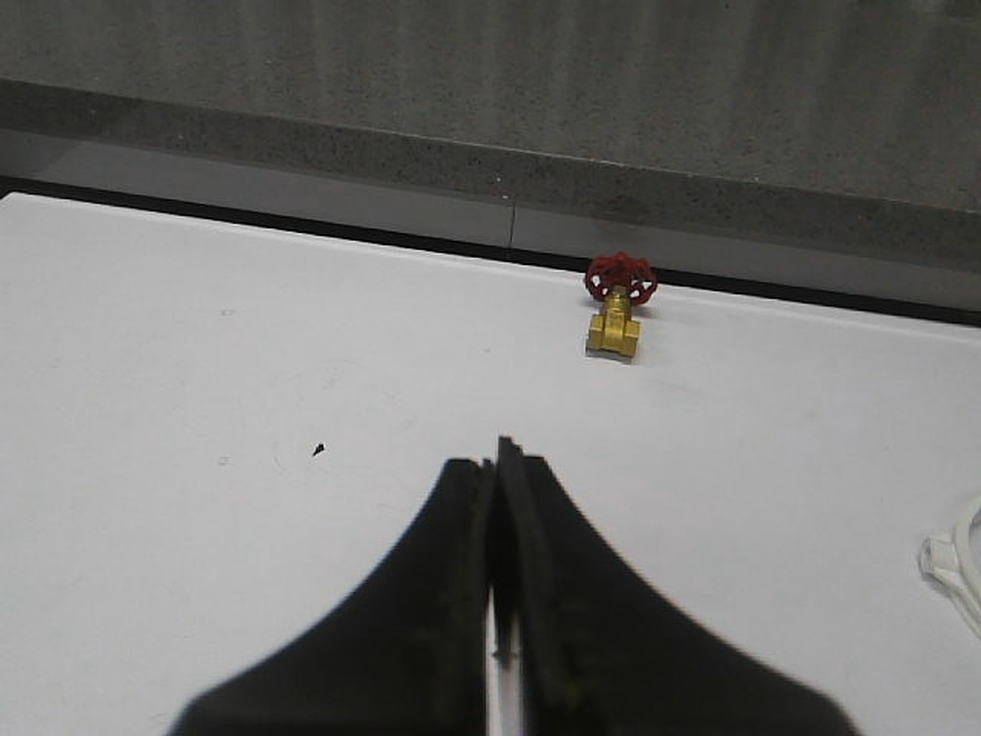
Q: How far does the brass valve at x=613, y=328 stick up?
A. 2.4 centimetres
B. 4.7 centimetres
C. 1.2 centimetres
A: A. 2.4 centimetres
